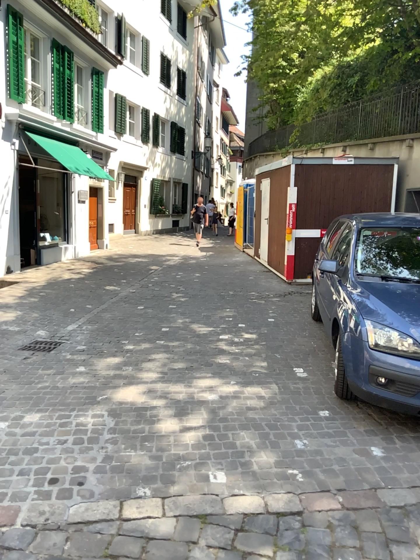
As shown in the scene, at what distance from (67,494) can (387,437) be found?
206 cm

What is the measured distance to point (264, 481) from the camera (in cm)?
263

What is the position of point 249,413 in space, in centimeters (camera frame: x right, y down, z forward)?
(28, 100, 343)

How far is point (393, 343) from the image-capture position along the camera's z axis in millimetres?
3250

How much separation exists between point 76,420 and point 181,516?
128cm

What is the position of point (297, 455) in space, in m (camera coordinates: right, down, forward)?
(0.54, 1.10, 2.91)

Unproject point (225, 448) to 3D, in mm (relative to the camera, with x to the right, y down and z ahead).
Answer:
(91, 1078, 2949)

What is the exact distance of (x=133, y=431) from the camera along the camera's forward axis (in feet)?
10.3

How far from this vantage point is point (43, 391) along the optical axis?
12.4 ft

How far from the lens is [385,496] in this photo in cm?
253

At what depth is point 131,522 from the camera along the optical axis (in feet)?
7.41

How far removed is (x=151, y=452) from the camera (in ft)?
9.45

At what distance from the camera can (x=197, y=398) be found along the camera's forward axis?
12.1ft

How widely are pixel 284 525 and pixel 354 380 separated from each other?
1.29 meters

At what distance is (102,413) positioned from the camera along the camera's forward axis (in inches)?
134
